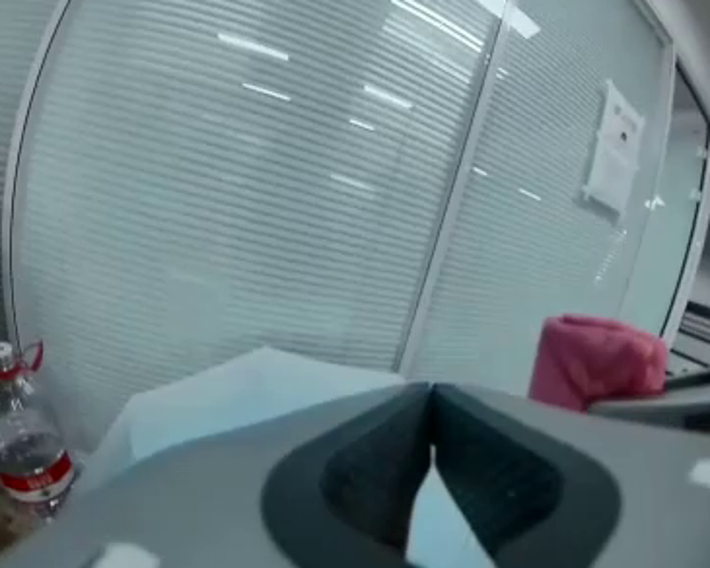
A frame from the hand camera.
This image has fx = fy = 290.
Question: I want to know how far the cloth at (596, 360) is from the camera.
Answer: It's roughly 0.124 meters from the lens.

Question: What depth does the camera see the spot at pixel (255, 193) at?
Answer: The camera is 0.689 meters from the spot at pixel (255, 193).

Question: Distance between the cloth at (596, 360) and the spot at pixel (214, 393) please
Answer: Best guess: 0.636 meters.

